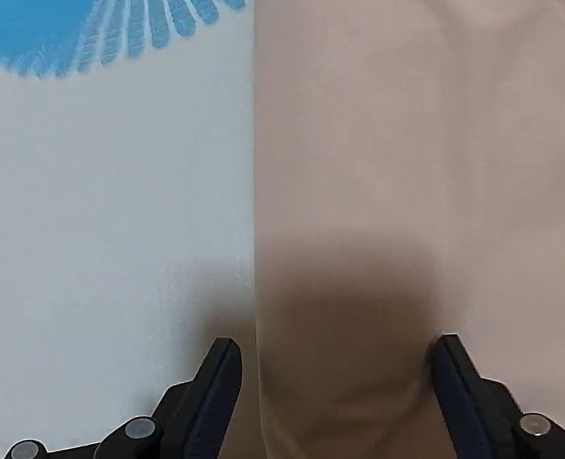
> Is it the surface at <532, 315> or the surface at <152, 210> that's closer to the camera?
the surface at <532, 315>
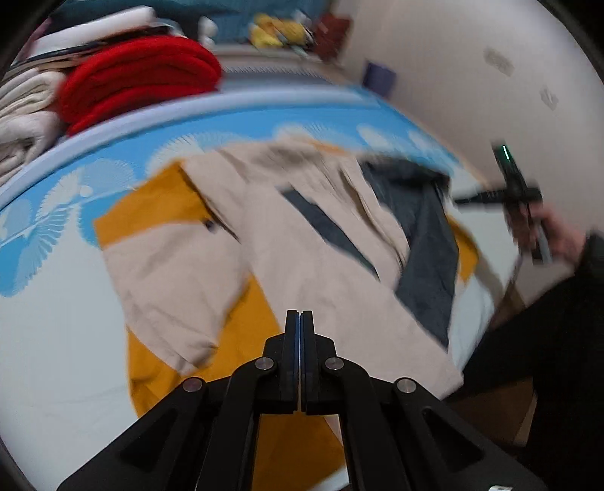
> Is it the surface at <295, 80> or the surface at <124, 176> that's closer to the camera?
the surface at <124, 176>
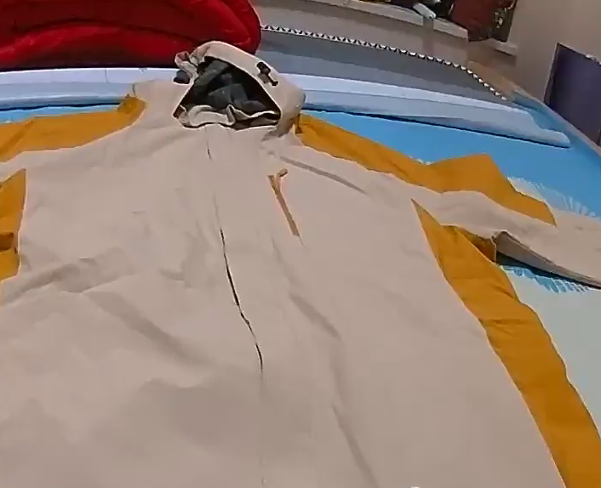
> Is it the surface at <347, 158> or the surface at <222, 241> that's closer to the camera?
the surface at <222, 241>
